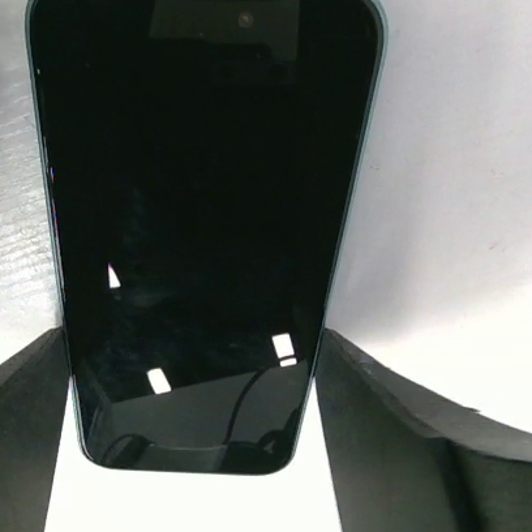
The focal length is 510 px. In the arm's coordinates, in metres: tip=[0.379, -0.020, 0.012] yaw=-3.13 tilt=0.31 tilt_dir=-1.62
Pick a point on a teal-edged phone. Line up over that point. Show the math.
Teal-edged phone: pixel (204, 209)
Where the gripper would land: (194, 339)
Error right in the image ≈ 0.003 m
Error up in the image ≈ 0.046 m
Image right, in the arm's axes = (cos(yaw), sin(yaw)) = (cos(-3.13), sin(-3.13)) = (-1.000, -0.012)
Image up, in the arm's axes = (-sin(yaw), cos(yaw)) = (0.012, -1.000)
Move = error right × image right + error up × image up = 0.003 × (-1.000, -0.012) + 0.046 × (0.012, -1.000) = (-0.002, -0.046) m
Goal = tip + move = (0.379, -0.020) + (-0.002, -0.046) = (0.377, -0.066) m
Distance to move = √((-0.002)² + (-0.046)²) = 0.046 m
Lined up already (within 0.02 m)? 0.046 ≥ 0.02, so no
